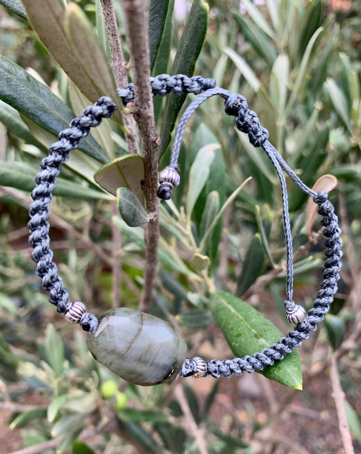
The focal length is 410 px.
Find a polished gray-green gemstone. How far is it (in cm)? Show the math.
Pixel: (137, 346)
Endpoints: (96, 331), (182, 363)
Apparent size = √((182 − 96)² + (363 − 331)²) = 92 px
Actual size ≈ 2.1 cm
Distance = focal length × actual size / apparent size = 410 × 2.1 / 92 = 9.4 cm
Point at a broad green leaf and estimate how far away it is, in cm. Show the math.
Pixel: (91, 58)
Endpoints: (67, 5), (124, 127)
Apparent size = √((124 − 67)² + (127 − 5)²) = 135 px
Actual size ≈ 2.6 cm
Distance = focal length × actual size / apparent size = 410 × 2.6 / 135 = 7.9 cm
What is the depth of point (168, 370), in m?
0.097
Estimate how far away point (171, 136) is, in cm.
10.5
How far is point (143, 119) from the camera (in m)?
0.088
